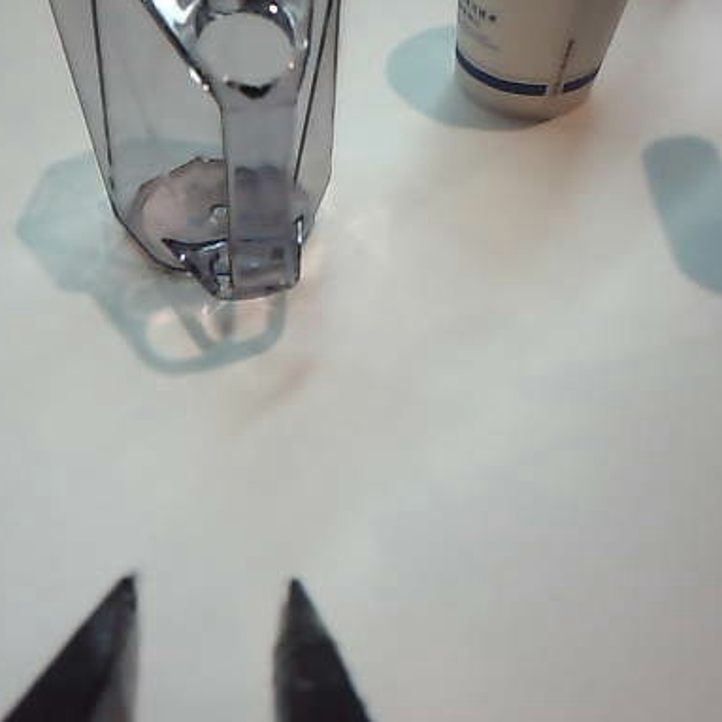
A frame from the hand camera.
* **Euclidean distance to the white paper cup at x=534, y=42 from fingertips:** 25 cm
